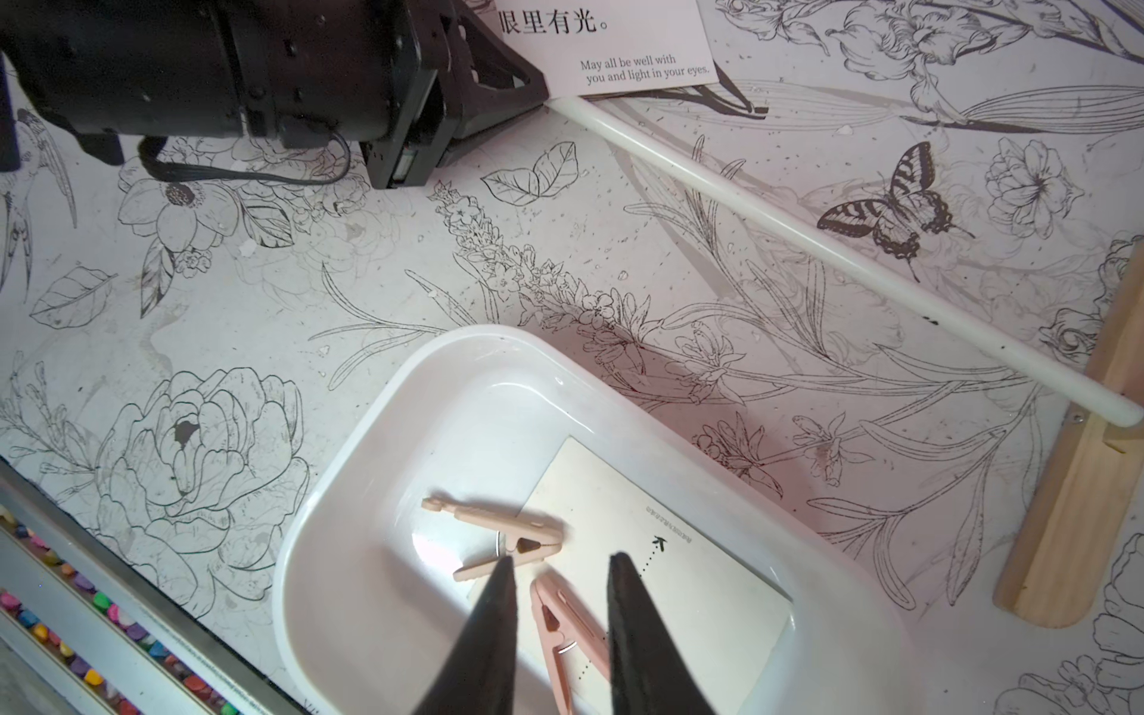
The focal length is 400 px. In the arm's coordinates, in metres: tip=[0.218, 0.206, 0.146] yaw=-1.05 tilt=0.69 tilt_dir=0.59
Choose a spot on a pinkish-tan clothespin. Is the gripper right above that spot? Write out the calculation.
Pinkish-tan clothespin: pixel (534, 542)
Where the gripper would land: (577, 505)
Offset right in the image ≈ -0.023 m
Offset up in the image ≈ -0.018 m
Image right, in the arm's axes = (cos(yaw), sin(yaw)) = (cos(-1.05), sin(-1.05)) = (0.498, -0.867)
Image up, in the arm's axes = (-sin(yaw), cos(yaw)) = (0.867, 0.498)
Move = offset right × image right + offset up × image up = -0.023 × (0.498, -0.867) + (-0.018) × (0.867, 0.498) = (-0.027, 0.011) m
Goal = tip + move = (0.218, 0.206) + (-0.027, 0.011) = (0.191, 0.217) m
Distance to move = √((-0.027)² + 0.011²) = 0.029 m
Lined up (within 0.02 m)? 0.029 ≥ 0.02, so no
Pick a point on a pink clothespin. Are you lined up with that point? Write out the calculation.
Pink clothespin: pixel (566, 627)
Where the gripper would land: (577, 505)
Offset right in the image ≈ -0.005 m
Offset up in the image ≈ -0.053 m
Image right, in the arm's axes = (cos(yaw), sin(yaw)) = (cos(-1.05), sin(-1.05)) = (0.498, -0.867)
Image up, in the arm's axes = (-sin(yaw), cos(yaw)) = (0.867, 0.498)
Move = offset right × image right + offset up × image up = -0.005 × (0.498, -0.867) + (-0.053) × (0.867, 0.498) = (-0.048, -0.022) m
Goal = tip + move = (0.218, 0.206) + (-0.048, -0.022) = (0.170, 0.184) m
Distance to move = √((-0.048)² + (-0.022)²) = 0.053 m
Lined up (within 0.02 m)? 0.053 ≥ 0.02, so no
